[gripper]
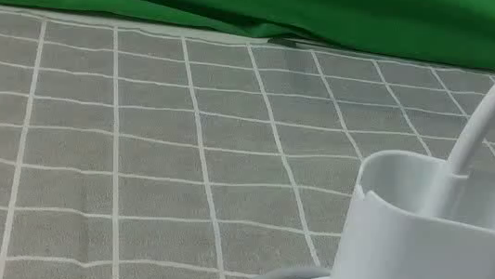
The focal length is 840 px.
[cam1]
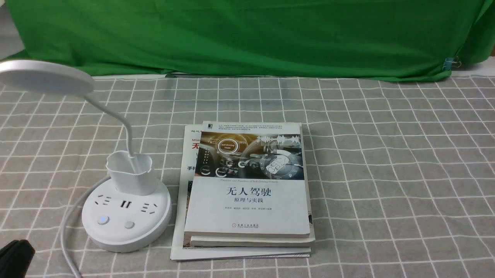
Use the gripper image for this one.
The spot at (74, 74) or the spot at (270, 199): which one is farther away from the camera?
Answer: The spot at (74, 74).
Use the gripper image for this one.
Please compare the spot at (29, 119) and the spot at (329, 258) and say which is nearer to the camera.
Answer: The spot at (329, 258).
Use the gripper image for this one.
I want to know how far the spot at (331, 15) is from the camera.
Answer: 26.0 inches.
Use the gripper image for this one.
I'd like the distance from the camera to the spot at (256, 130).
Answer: 20.3 inches.
